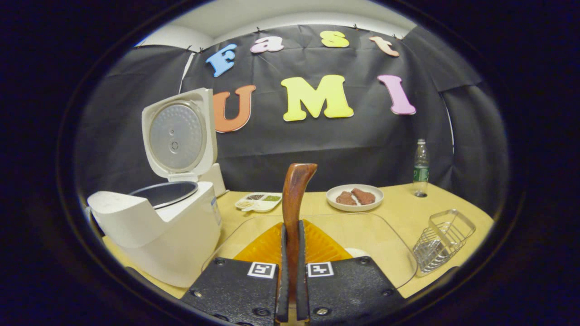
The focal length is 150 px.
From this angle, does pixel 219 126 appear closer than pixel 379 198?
No

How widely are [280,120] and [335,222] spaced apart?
558 mm

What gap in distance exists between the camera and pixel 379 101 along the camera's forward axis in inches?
22.28

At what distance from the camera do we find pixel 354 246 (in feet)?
0.711

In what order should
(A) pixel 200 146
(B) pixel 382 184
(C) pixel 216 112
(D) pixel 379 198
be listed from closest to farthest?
(A) pixel 200 146, (D) pixel 379 198, (B) pixel 382 184, (C) pixel 216 112

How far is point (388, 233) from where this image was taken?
0.228m

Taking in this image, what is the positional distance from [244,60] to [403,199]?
1.135 meters

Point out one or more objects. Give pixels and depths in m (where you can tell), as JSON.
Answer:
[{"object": "open white rice cooker", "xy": [162, 227]}, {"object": "pale wooden worktop", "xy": [398, 206], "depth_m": 0.333}, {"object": "wire basket", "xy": [443, 240]}, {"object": "water bottle", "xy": [421, 167]}, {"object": "divided tray", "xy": [259, 202], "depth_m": 0.483}]

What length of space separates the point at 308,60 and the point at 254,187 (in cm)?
85.2

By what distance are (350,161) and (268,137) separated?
412 mm

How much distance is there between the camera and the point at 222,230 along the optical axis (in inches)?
12.24

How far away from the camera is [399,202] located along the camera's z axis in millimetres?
360

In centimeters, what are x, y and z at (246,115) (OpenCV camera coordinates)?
(-23.0, -29.3, 68.1)

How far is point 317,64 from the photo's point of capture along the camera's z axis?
1.991 ft

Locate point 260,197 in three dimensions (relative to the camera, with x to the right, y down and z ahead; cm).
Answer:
(-11.6, 13.6, 53.8)

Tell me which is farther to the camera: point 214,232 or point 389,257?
point 214,232

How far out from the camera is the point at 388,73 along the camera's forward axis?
1.705 feet

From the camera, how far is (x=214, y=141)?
281 millimetres
